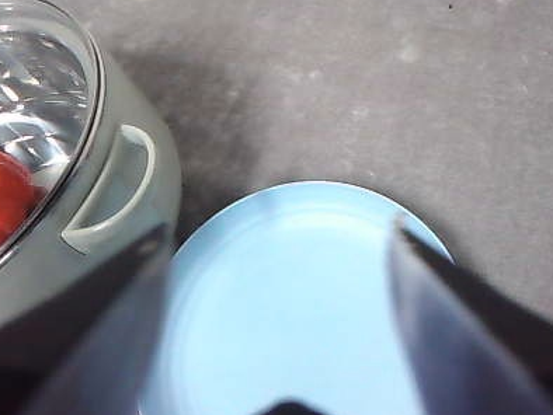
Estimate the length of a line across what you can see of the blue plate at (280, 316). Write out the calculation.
Actual size ≈ 13.2 cm
Edge pixels: (294, 182), (294, 400)
Size in pixels = 400 - 182 = 218 px
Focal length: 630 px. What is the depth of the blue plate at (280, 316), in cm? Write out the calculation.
Depth = focal length · actual size / size in pixels = 630 · 13.2 / 218 = 38.1 cm
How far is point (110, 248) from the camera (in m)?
0.356
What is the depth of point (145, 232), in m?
0.379
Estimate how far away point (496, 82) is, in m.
0.454
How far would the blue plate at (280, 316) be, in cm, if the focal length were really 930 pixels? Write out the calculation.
Depth = focal length · actual size / size in pixels = 930 · 13.2 / 218 = 56.3 cm
